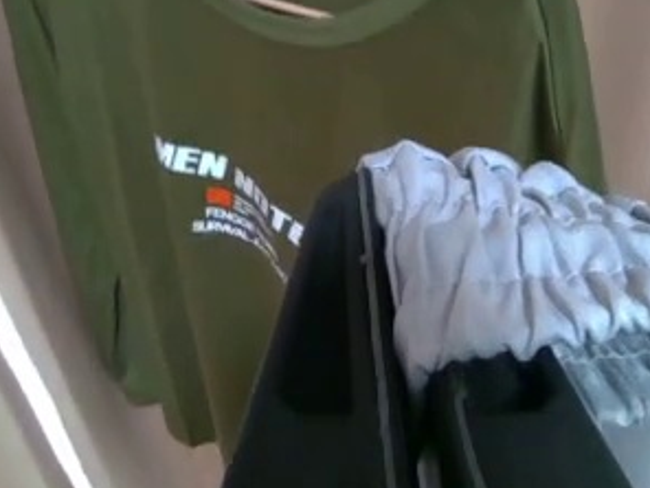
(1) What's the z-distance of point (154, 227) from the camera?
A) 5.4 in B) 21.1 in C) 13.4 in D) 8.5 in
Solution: B
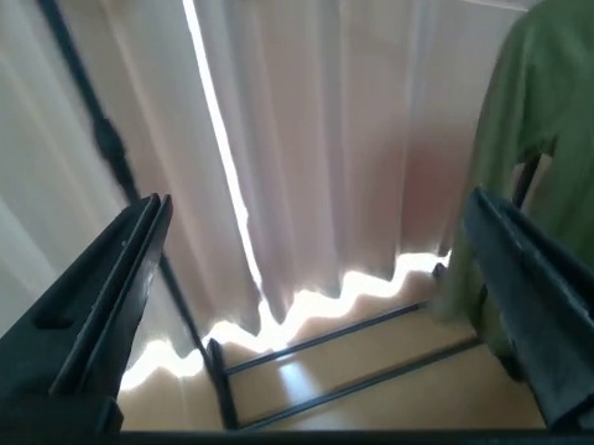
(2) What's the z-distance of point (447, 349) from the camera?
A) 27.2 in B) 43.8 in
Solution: B
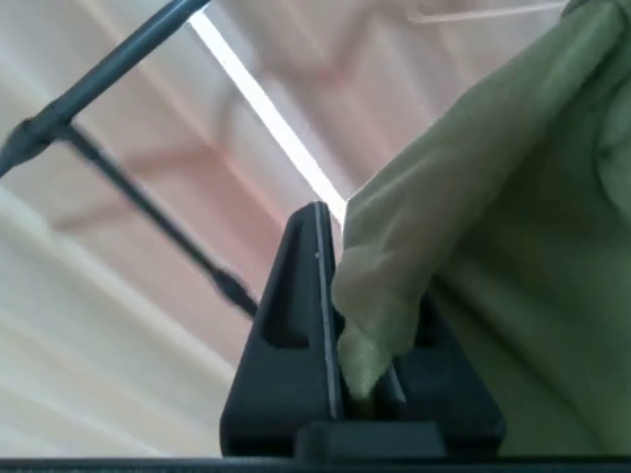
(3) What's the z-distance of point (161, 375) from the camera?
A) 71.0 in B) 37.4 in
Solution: B
